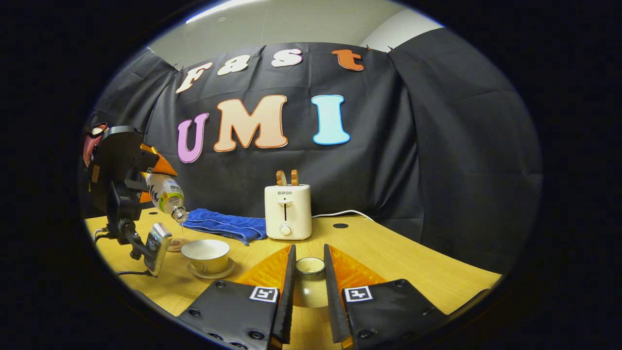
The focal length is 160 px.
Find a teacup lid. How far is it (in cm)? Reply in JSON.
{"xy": [309, 286], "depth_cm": 8.6}
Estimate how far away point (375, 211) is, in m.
0.716
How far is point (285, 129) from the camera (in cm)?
76.3
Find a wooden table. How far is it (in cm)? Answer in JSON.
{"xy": [418, 271], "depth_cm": 18.8}
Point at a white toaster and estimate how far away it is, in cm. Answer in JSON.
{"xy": [288, 211], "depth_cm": 42.0}
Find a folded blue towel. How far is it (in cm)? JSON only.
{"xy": [224, 225], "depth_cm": 44.1}
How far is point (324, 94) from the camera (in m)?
0.768
